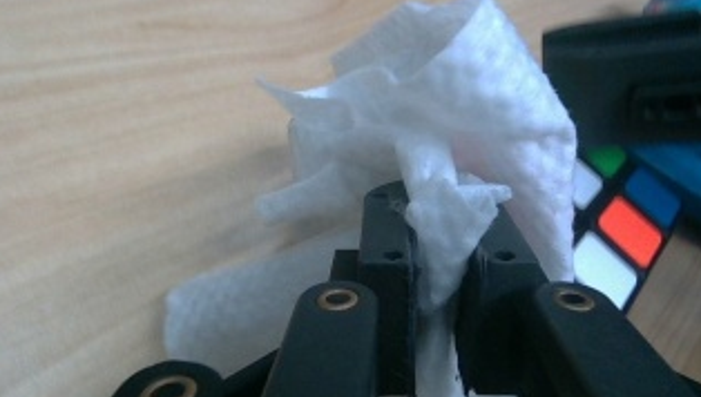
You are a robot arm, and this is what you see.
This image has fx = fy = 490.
The Euclidean distance from the crumpled white wipe at 467,85 to the spot at 476,304 measures 0.03 meters.
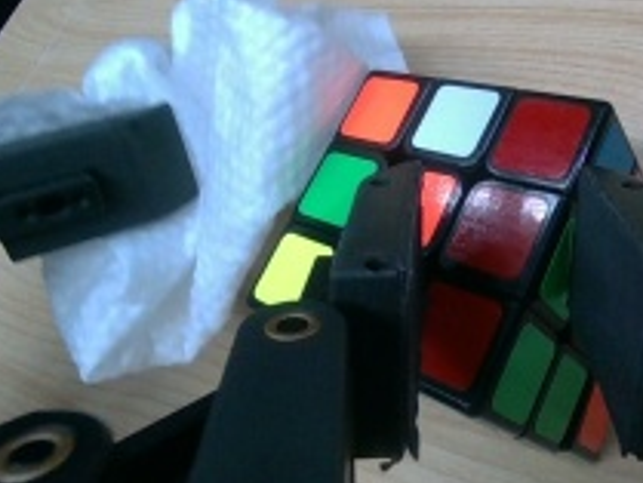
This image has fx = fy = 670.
The Euclidean distance from the wipe at 198,87 to the spot at 32,23 measures 0.35 meters.
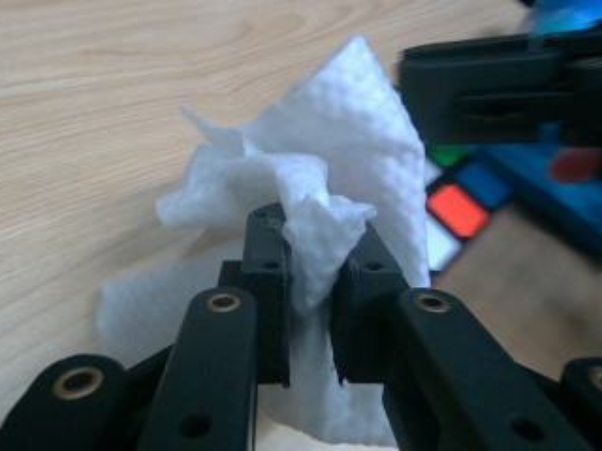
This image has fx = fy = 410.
The Euclidean distance from the puzzle cube at 459,207 to the spot at 226,175 measures 0.14 meters.
